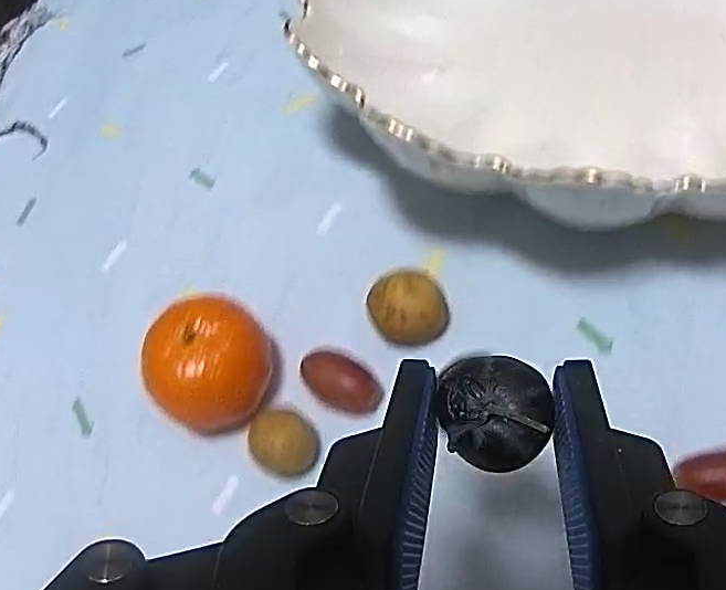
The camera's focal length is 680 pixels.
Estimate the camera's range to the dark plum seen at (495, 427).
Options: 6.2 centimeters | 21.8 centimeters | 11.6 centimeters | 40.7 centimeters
11.6 centimeters
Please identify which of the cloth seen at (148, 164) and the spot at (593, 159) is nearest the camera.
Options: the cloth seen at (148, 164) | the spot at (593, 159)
the spot at (593, 159)
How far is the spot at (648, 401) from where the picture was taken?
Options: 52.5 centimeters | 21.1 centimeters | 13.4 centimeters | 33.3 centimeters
21.1 centimeters
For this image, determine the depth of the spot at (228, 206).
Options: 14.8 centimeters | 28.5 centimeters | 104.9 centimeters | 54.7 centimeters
28.5 centimeters
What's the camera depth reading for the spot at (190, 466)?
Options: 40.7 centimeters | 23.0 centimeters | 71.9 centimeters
23.0 centimeters
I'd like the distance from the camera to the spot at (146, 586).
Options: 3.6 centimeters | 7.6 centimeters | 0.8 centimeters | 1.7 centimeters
7.6 centimeters
